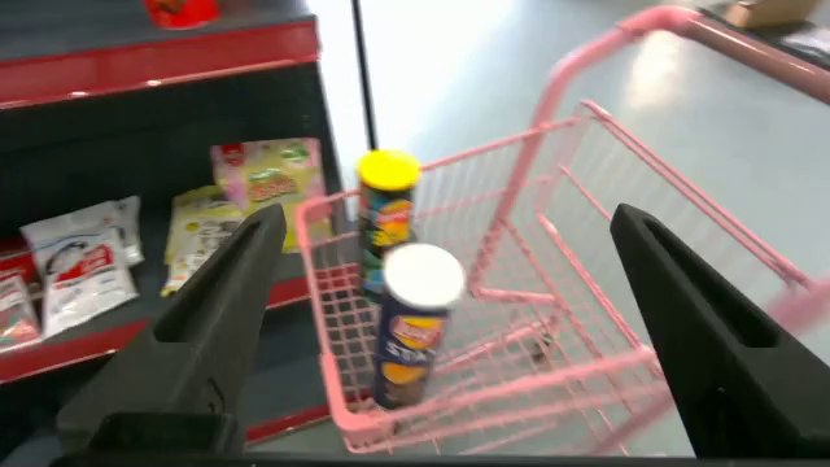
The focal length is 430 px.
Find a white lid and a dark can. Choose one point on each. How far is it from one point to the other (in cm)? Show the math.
White lid: pixel (422, 270), depth ≈ 34.5 cm
Dark can: pixel (387, 167), depth ≈ 46.1 cm
Gap in the image plane ≈ 10.7 cm
Depth gap = 46.1 - 34.5 = 11.6 cm
Total distance = sqrt(gap in the image plane^2 + depth gap^2) = sqrt(10.7^2 + 11.6^2) = 15.8 cm
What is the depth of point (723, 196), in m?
1.69
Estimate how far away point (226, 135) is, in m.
0.83
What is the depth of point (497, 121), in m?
2.10
